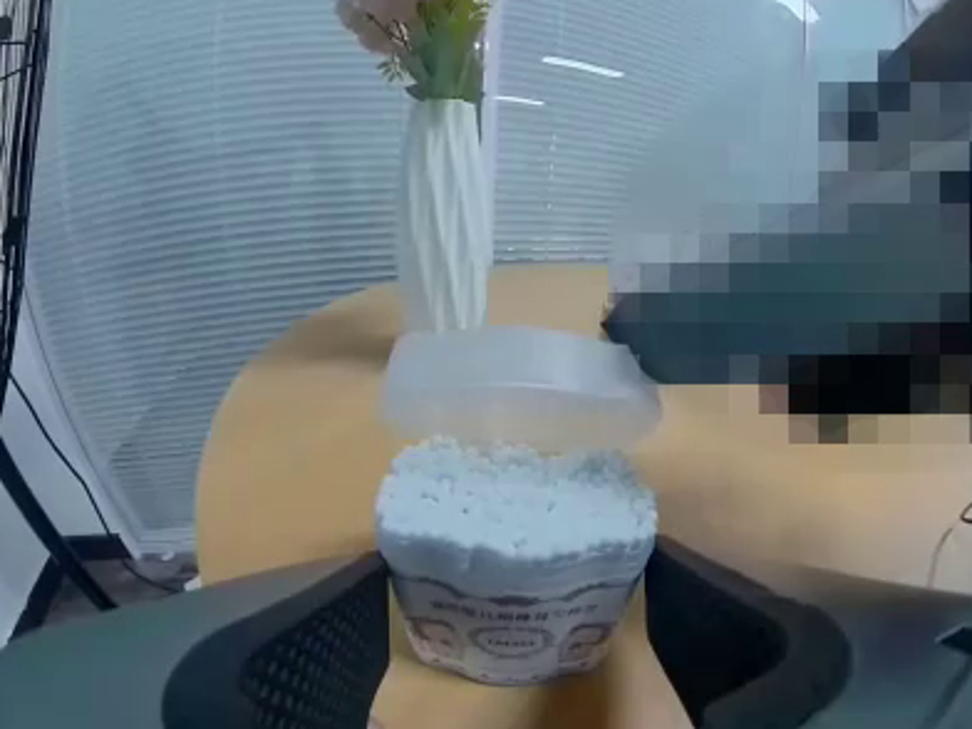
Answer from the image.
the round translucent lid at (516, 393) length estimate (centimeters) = 7
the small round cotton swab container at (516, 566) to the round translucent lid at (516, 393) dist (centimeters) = 4
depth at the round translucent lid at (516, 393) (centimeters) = 8
